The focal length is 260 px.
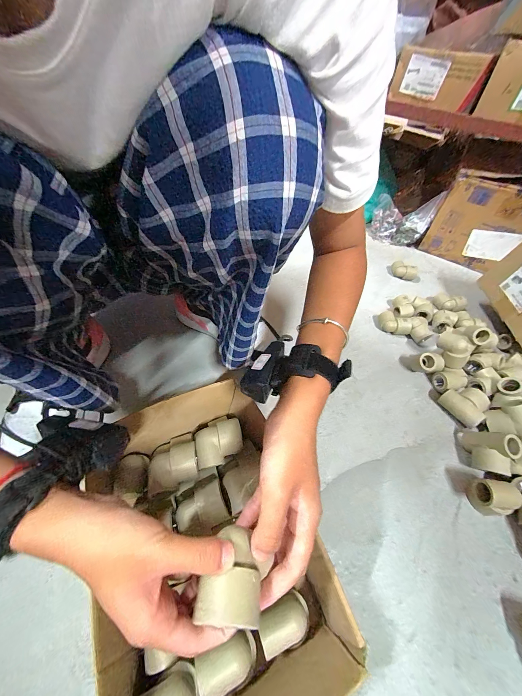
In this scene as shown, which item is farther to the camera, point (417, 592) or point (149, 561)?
point (417, 592)

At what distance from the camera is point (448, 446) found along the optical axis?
17.02 inches

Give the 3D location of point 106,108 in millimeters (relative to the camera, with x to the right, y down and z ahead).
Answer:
(-85, -132, 145)

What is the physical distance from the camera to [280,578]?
7.78 inches

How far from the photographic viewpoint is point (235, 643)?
24.3cm

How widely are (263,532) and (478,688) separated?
1.062 ft

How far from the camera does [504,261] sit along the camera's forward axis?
1.903 feet

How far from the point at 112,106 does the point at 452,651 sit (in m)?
0.57

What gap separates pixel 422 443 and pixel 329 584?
284 millimetres

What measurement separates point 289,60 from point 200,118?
5.9 centimetres

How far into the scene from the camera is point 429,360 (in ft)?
1.63

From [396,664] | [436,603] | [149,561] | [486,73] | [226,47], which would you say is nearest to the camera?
[226,47]

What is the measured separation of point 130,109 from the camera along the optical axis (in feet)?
0.48

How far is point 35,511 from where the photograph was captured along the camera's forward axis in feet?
0.57

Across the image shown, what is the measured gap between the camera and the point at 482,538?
35.7 cm

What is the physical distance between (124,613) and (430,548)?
37.1 centimetres

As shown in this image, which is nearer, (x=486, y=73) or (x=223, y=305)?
(x=223, y=305)

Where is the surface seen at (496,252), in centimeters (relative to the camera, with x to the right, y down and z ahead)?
(65.9, -26.8, 73.7)

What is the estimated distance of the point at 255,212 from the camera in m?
0.17

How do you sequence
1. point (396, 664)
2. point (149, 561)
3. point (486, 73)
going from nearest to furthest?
1. point (149, 561)
2. point (396, 664)
3. point (486, 73)

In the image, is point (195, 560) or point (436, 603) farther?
point (436, 603)

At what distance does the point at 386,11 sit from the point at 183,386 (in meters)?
0.47

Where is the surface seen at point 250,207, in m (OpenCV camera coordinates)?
(-0.007, -0.090, 0.168)
